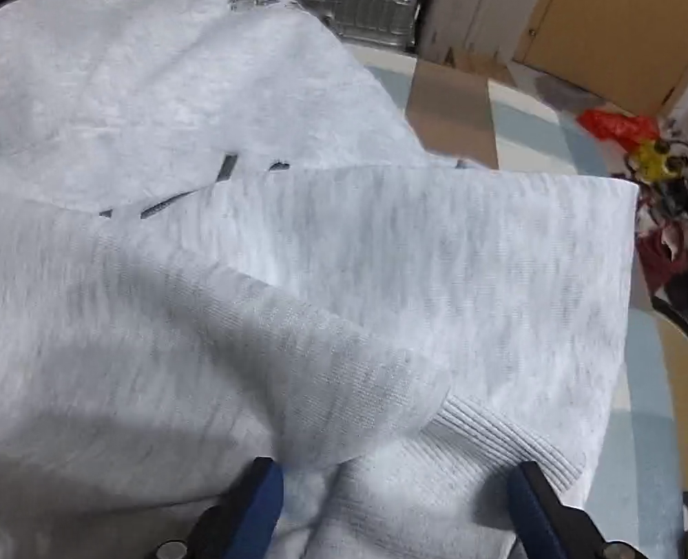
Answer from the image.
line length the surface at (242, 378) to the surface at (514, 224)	10.7 cm
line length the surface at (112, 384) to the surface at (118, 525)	4.2 cm
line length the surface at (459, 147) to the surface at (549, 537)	23.1 cm
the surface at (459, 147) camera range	25.4 cm
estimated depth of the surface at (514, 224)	14.8 cm
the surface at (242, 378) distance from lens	11.4 cm
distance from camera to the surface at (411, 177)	15.1 cm
